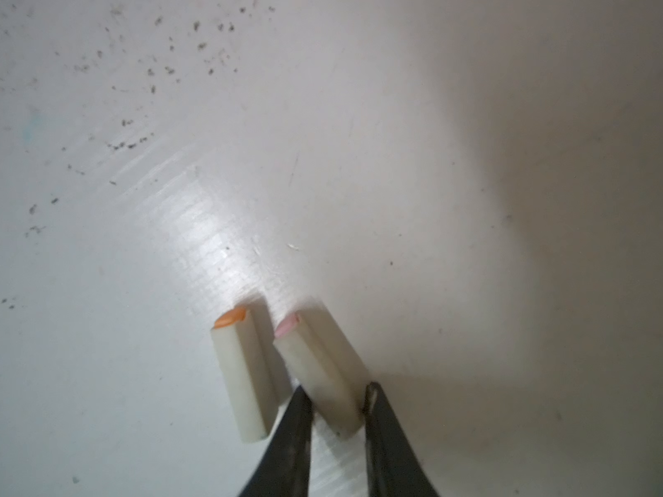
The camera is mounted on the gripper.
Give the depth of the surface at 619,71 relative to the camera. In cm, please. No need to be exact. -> 8 cm
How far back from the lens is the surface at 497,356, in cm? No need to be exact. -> 9 cm
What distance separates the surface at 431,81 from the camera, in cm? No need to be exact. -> 8 cm
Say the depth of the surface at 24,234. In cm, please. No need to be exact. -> 10 cm
